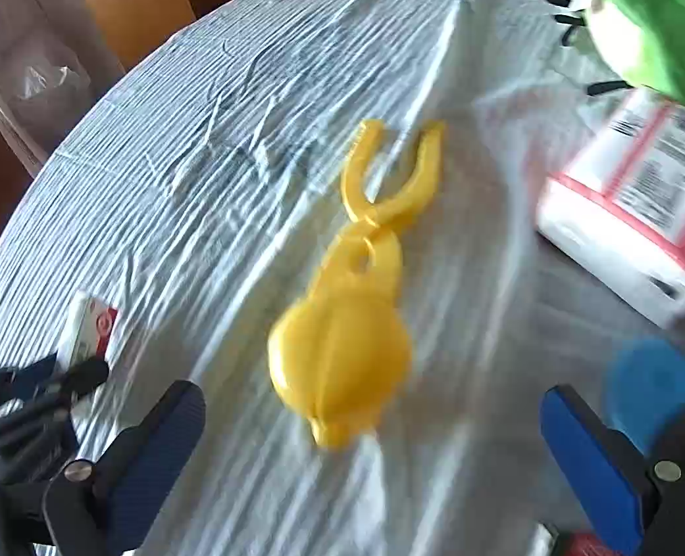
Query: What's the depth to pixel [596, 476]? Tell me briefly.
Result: The camera is 7.1 cm from pixel [596, 476].
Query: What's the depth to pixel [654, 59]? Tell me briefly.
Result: The camera is 15.8 cm from pixel [654, 59].
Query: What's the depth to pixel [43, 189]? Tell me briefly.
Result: The camera is 32.0 cm from pixel [43, 189].
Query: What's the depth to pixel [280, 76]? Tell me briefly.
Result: The camera is 30.6 cm from pixel [280, 76].
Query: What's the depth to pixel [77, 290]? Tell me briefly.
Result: The camera is 24.3 cm from pixel [77, 290].
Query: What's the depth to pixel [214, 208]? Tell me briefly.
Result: The camera is 24.7 cm from pixel [214, 208].
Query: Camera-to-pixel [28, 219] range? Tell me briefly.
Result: 30.3 cm.
